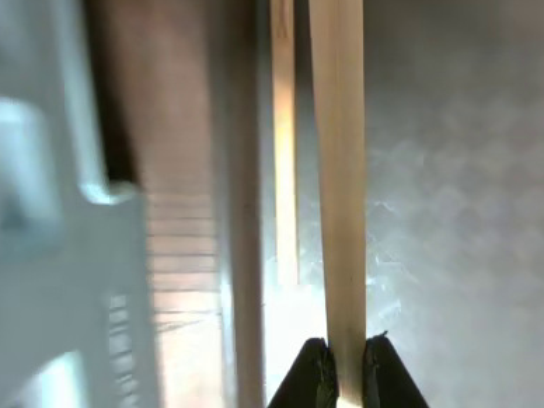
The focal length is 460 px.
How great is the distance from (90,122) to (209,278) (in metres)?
0.073

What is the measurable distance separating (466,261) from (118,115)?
142mm

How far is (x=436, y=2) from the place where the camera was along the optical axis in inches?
5.76

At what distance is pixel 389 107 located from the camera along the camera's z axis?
0.159 metres

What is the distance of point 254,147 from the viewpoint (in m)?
0.167

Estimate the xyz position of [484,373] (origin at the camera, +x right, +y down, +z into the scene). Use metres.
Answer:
(0.094, 0.075, 0.190)

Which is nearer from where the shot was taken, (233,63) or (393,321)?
(233,63)

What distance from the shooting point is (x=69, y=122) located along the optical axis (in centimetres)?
13.6

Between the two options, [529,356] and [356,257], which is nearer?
[356,257]

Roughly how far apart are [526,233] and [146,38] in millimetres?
158

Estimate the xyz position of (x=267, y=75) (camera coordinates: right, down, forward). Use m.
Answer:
(-0.001, -0.044, 0.158)

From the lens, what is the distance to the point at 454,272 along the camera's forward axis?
6.94 inches

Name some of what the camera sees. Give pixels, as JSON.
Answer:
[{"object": "thin wooden chopstick", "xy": [337, 159]}]

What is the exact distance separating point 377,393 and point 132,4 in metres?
0.144

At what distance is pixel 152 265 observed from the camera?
18.6cm

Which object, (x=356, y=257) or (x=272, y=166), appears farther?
(x=272, y=166)

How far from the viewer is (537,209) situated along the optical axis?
0.541 ft

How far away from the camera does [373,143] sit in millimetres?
163
